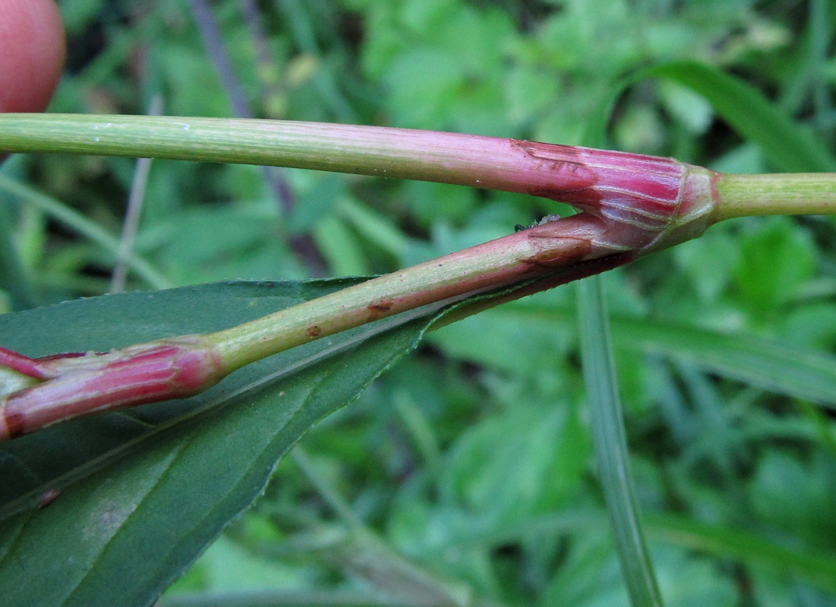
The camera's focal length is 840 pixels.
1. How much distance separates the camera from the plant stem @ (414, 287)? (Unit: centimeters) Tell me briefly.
Looks like 7.4 centimeters.
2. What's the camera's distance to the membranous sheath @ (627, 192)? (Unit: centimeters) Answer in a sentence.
It's about 7.4 centimeters away.
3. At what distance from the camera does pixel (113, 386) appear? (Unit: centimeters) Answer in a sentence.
I'd estimate 6.9 centimeters.
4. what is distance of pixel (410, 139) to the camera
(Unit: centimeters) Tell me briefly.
Roughly 7.3 centimeters.
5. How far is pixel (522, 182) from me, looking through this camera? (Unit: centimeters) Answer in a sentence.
The camera is 7.5 centimeters from pixel (522, 182).
